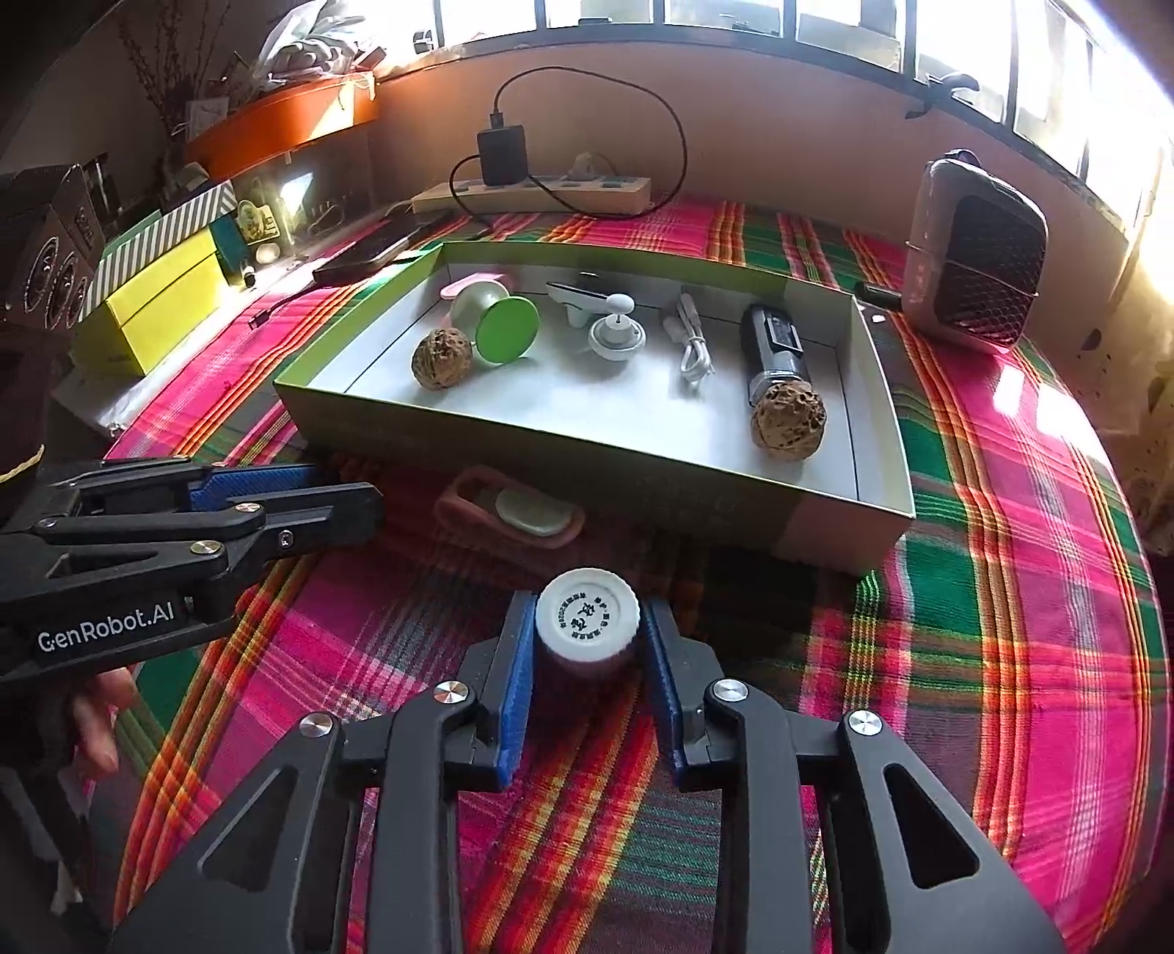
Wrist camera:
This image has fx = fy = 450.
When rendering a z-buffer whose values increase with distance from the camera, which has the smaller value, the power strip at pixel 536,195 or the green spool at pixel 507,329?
The green spool
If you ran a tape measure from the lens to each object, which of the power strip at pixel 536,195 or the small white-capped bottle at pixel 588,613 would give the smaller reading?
The small white-capped bottle
